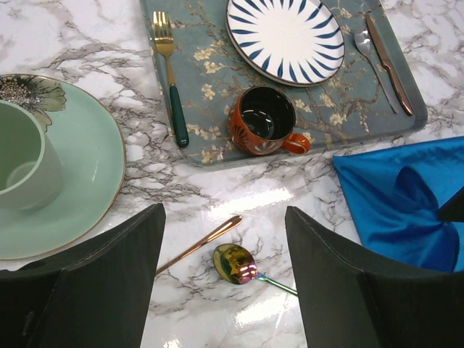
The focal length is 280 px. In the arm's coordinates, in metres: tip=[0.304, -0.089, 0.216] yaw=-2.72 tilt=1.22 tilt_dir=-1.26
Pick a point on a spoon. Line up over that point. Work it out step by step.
Spoon: pixel (234, 262)
Spot straight below the gripper: (179, 247)
Gap right in the picture: about 0.054 m
Gap up in the picture: about -0.018 m
Picture right, in the arm's axes = (cos(yaw), sin(yaw)) = (cos(-2.72), sin(-2.72)) = (-0.912, -0.409)
Picture up, in the arm's axes = (-sin(yaw), cos(yaw)) = (0.409, -0.912)
Move = gap right * picture right + gap up * picture up = 0.054 * (-0.912, -0.409) + (-0.018) * (0.409, -0.912) = (-0.057, -0.006) m
Goal = tip + move = (0.304, -0.089) + (-0.057, -0.006) = (0.247, -0.095) m
Length of the move = sqrt((-0.057)^2 + (-0.006)^2) = 0.057 m
Already lined up (within 0.02 m)? 0.057 >= 0.02, so no
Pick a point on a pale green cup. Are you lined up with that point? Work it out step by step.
Pale green cup: pixel (27, 192)
Spot straight below the gripper: (179, 247)
Gap right in the picture: about -0.132 m
Gap up in the picture: about 0.031 m
Picture right, in the arm's axes = (cos(yaw), sin(yaw)) = (cos(-2.72), sin(-2.72)) = (-0.912, -0.409)
Picture up, in the arm's axes = (-sin(yaw), cos(yaw)) = (0.409, -0.912)
Move = gap right * picture right + gap up * picture up = -0.132 * (-0.912, -0.409) + 0.031 * (0.409, -0.912) = (0.133, 0.026) m
Goal = tip + move = (0.304, -0.089) + (0.133, 0.026) = (0.437, -0.063) m
Length of the move = sqrt(0.133^2 + 0.026^2) = 0.136 m
Lined up (within 0.02 m)? 0.136 >= 0.02, so no
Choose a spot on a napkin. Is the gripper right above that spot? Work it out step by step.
Napkin: pixel (396, 188)
Spot straight below the gripper: (179, 247)
Gap right in the picture: about 0.305 m
Gap up in the picture: about 0.088 m
Picture right, in the arm's axes = (cos(yaw), sin(yaw)) = (cos(-2.72), sin(-2.72)) = (-0.912, -0.409)
Picture up, in the arm's axes = (-sin(yaw), cos(yaw)) = (0.409, -0.912)
Move = gap right * picture right + gap up * picture up = 0.305 * (-0.912, -0.409) + 0.088 * (0.409, -0.912) = (-0.242, -0.205) m
Goal = tip + move = (0.304, -0.089) + (-0.242, -0.205) = (0.062, -0.294) m
Length of the move = sqrt((-0.242)^2 + (-0.205)^2) = 0.317 m
Lined up (within 0.02 m)? 0.317 >= 0.02, so no
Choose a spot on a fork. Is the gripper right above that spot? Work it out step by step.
Fork: pixel (162, 21)
Spot straight below the gripper: (179, 247)
Gap right in the picture: about -0.045 m
Gap up in the picture: about 0.298 m
Picture right, in the arm's axes = (cos(yaw), sin(yaw)) = (cos(-2.72), sin(-2.72)) = (-0.912, -0.409)
Picture up, in the arm's axes = (-sin(yaw), cos(yaw)) = (0.409, -0.912)
Move = gap right * picture right + gap up * picture up = -0.045 * (-0.912, -0.409) + 0.298 * (0.409, -0.912) = (0.163, -0.253) m
Goal = tip + move = (0.304, -0.089) + (0.163, -0.253) = (0.467, -0.342) m
Length of the move = sqrt(0.163^2 + (-0.253)^2) = 0.301 m
Lined up (within 0.02 m)? 0.301 >= 0.02, so no
